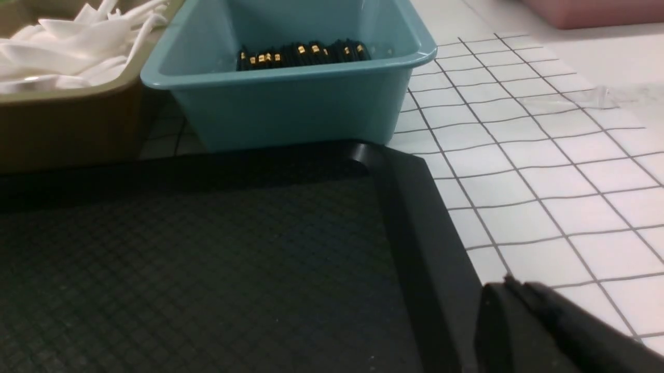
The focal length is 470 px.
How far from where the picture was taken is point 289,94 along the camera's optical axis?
333 mm

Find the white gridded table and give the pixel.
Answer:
(545,182)

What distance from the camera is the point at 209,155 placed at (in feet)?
1.197

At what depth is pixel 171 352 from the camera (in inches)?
9.50

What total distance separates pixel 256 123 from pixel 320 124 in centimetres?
4.9

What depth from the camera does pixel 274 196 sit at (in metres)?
0.335

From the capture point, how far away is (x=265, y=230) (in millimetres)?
306

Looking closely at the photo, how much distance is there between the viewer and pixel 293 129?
14.34 inches

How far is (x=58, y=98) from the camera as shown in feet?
1.098

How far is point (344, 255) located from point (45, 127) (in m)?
0.251

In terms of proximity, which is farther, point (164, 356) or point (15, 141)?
point (15, 141)

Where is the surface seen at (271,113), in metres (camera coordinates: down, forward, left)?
(-0.061, 0.347, 0.052)

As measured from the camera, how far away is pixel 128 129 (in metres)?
0.381

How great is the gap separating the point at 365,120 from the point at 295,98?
0.193 feet

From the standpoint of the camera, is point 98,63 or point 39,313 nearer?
point 39,313

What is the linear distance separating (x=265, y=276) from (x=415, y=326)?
3.57 inches

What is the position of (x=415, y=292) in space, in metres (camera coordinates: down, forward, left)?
(0.054, 0.258, -0.040)
